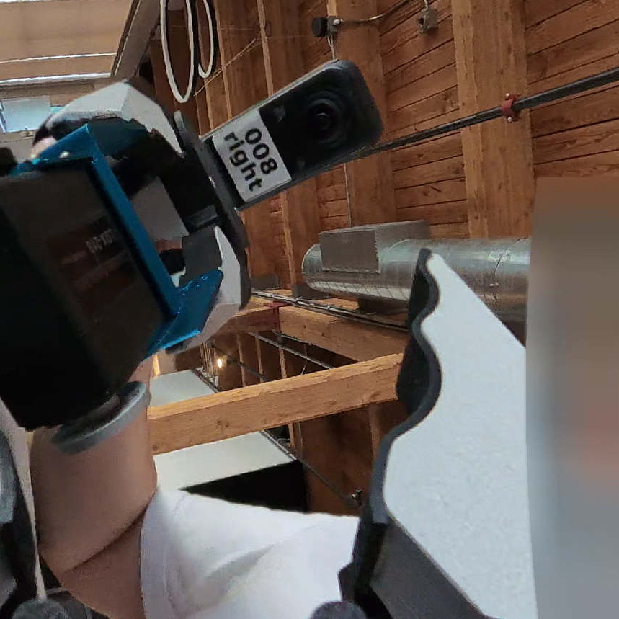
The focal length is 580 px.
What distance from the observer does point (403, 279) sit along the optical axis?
3.042 m

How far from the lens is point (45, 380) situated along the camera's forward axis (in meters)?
0.096

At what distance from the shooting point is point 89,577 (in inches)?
14.96

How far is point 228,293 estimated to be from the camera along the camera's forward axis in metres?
0.211

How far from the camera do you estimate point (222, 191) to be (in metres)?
0.276

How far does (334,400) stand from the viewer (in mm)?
2863

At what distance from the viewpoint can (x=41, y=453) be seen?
350mm

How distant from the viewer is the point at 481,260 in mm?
2548

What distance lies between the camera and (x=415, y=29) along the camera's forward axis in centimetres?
373.3
